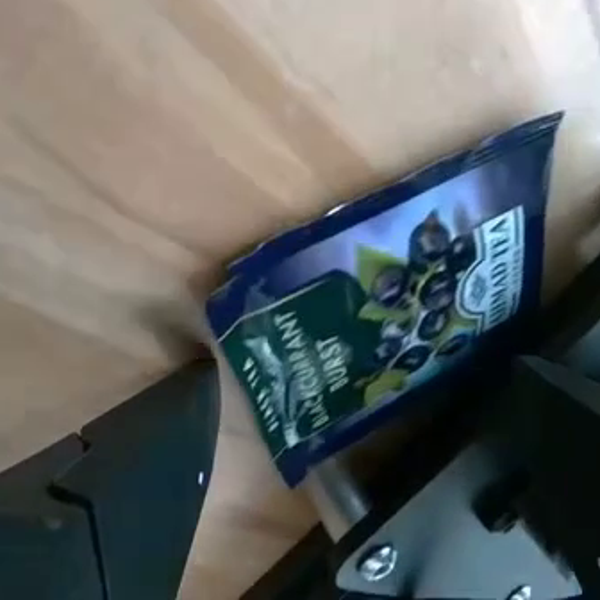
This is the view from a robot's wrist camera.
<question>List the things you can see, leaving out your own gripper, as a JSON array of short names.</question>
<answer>["tea sachet", "wooden surface"]</answer>
<question>What's the span of the dark blue tea sachet at column 391, row 343 along its longest direction (mm)? Use a full sentence.</question>
<answer>The actual length of the dark blue tea sachet at column 391, row 343 is close to 65 millimeters.</answer>
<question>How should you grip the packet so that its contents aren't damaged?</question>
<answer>Gently, by its edges, without crushing it</answer>
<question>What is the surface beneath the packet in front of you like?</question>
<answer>Light brown, wood-like surface</answer>
